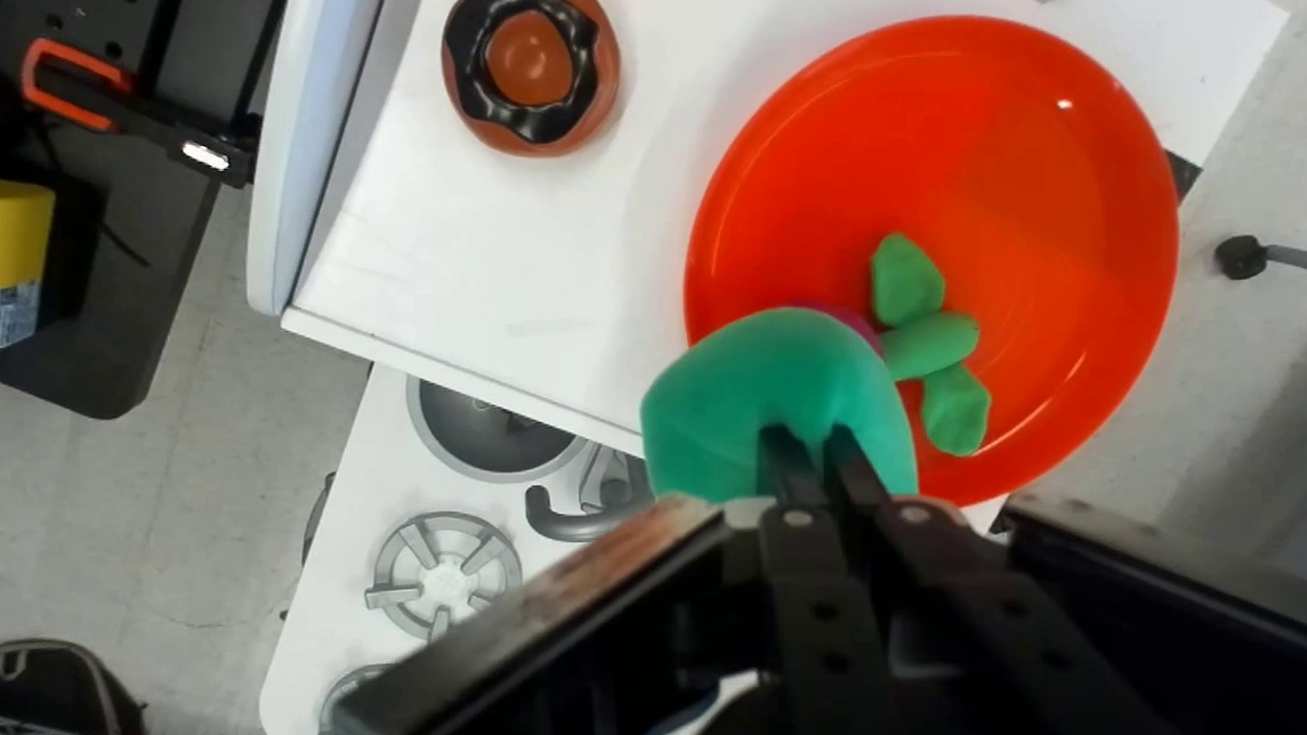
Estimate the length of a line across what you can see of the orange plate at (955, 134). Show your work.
Physical span: about 17.8 cm
Opposite edges: (756, 113), (1144, 363)
Span in pixels = sqrt((1144 - 756)^2 + (363 - 113)^2) = 462 px
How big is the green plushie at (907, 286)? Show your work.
Physical span: about 3.1 cm
Opposite edges: (906, 237), (909, 320)
Span in pixels = sqrt((909 - 906)^2 + (320 - 237)^2) = 83 px
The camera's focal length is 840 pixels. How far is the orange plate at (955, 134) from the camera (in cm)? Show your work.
Depth = focal length * physical span / span in pixels = 840 * 17.8 / 462 = 32.4 cm
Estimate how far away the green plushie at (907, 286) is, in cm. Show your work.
Depth = focal length * physical span / span in pixels = 840 * 3.1 / 83 = 31.4 cm
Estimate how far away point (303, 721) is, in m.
0.80
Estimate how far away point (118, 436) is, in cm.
114.4
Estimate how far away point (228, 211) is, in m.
1.07
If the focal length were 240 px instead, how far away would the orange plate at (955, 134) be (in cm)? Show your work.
Depth = focal length * physical span / span in pixels = 240 * 17.8 / 462 = 9.2 cm
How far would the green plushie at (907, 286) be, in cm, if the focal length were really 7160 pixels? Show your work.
Depth = focal length * physical span / span in pixels = 7160 * 3.1 / 83 = 267.4 cm
